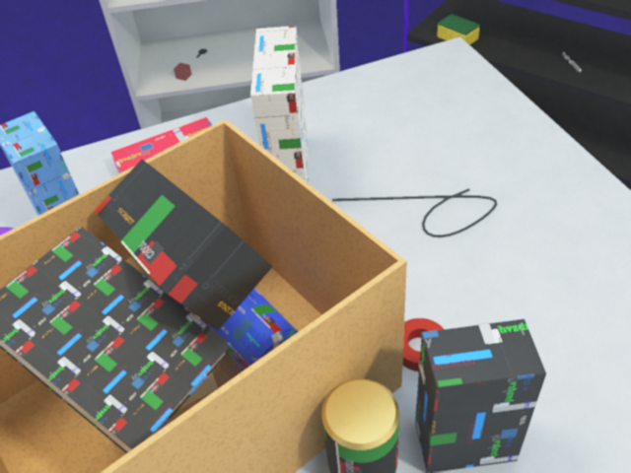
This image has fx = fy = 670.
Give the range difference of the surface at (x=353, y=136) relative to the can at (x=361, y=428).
47 cm
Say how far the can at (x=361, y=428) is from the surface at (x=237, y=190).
36 cm
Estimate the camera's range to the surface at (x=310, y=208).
71 cm
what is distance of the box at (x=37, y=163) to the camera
85 cm
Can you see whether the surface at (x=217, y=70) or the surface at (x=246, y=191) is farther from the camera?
The surface at (x=217, y=70)
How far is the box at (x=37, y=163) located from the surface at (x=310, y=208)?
38 cm
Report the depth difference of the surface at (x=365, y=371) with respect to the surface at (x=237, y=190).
-17 cm
